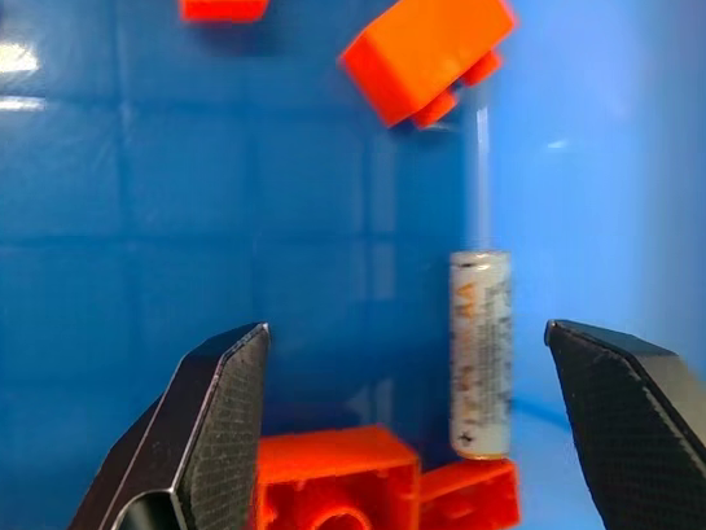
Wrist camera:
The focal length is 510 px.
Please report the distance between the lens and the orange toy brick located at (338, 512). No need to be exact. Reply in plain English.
The distance from the camera to the orange toy brick located at (338, 512) is 103 millimetres.
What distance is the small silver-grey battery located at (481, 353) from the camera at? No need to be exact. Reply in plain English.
The small silver-grey battery located at (481, 353) sits 117 millimetres from the camera.
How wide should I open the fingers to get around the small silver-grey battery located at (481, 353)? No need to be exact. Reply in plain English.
A gripper closing on the small silver-grey battery located at (481, 353) needs an opening of about 14 millimetres.
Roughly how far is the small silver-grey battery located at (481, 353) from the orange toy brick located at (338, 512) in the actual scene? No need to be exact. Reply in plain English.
Straight-line distance, the small silver-grey battery located at (481, 353) to the orange toy brick located at (338, 512): 47 millimetres.
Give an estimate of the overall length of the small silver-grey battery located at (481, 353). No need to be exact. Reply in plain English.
The overall length of the small silver-grey battery located at (481, 353) works out to 48 millimetres.
